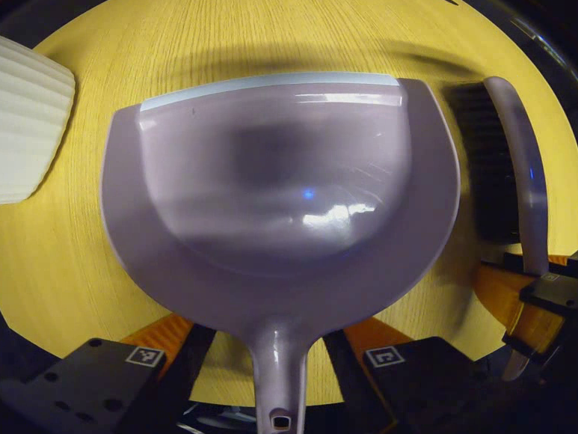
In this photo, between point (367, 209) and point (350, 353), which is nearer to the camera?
point (350, 353)

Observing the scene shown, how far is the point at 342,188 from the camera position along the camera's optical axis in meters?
0.123

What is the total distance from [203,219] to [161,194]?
0.106 feet

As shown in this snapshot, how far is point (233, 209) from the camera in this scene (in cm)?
12.5

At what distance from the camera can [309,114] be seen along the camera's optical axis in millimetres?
116

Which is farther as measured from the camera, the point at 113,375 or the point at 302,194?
the point at 302,194

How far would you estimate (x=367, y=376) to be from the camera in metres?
0.064

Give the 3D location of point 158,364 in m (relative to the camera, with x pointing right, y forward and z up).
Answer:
(-0.045, 0.061, -0.061)

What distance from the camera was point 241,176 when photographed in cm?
12.3

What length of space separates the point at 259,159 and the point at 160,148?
0.201 feet

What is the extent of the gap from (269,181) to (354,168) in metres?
0.045

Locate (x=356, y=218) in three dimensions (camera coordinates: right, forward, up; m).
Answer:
(0.036, 0.125, -0.001)

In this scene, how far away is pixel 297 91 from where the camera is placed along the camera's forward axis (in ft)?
0.373

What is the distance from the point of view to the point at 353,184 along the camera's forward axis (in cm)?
12.2

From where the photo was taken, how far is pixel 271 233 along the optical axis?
0.126m

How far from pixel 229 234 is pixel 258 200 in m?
0.026

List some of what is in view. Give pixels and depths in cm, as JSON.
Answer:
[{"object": "dustpan", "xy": [277, 192], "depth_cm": 12.4}]

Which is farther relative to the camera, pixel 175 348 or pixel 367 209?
pixel 367 209
